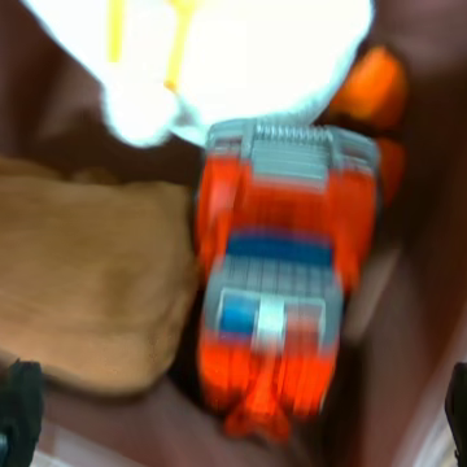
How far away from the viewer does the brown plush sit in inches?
Its depth is about 5.0 inches.
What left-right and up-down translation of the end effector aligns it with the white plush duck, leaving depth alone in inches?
Correction is 0.5 inches left and 2.5 inches up.
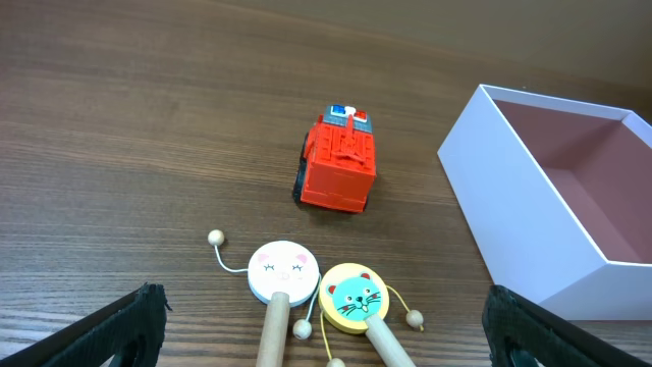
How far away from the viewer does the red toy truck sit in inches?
Its depth is about 9.3 inches.
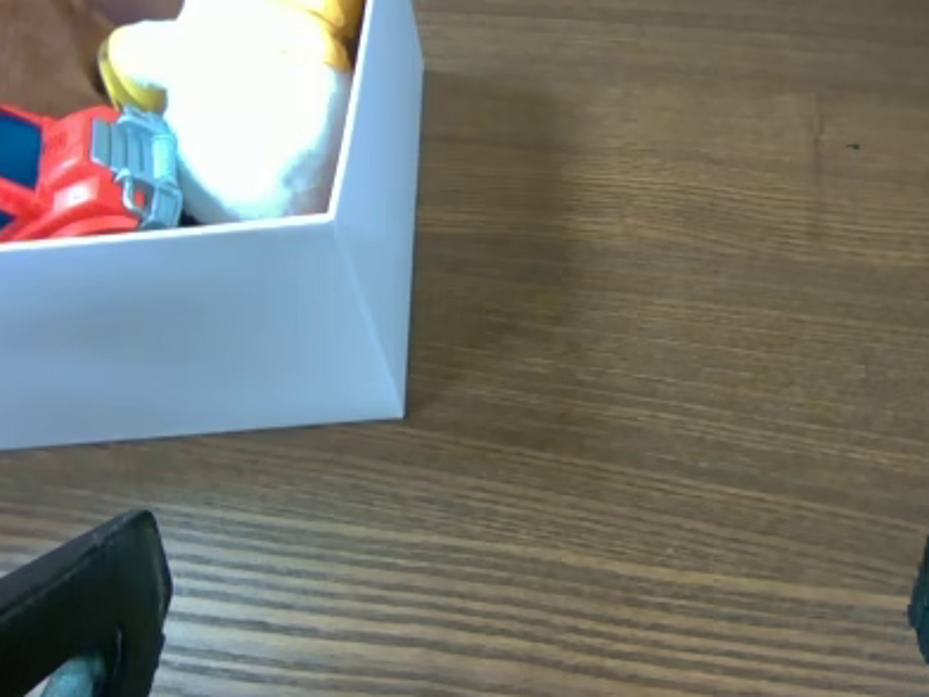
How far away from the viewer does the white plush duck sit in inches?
Its depth is about 9.7 inches.
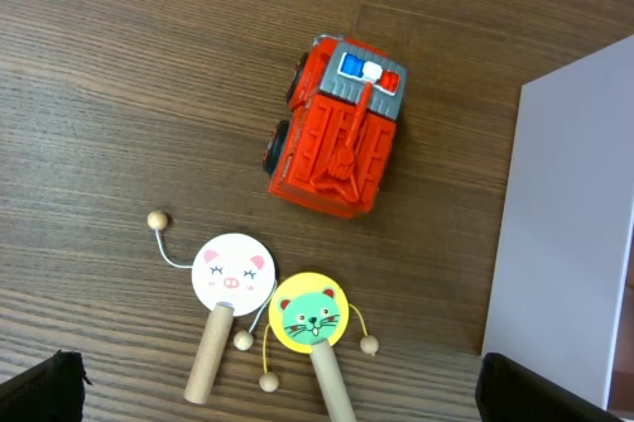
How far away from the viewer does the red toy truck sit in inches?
Its depth is about 7.7 inches.
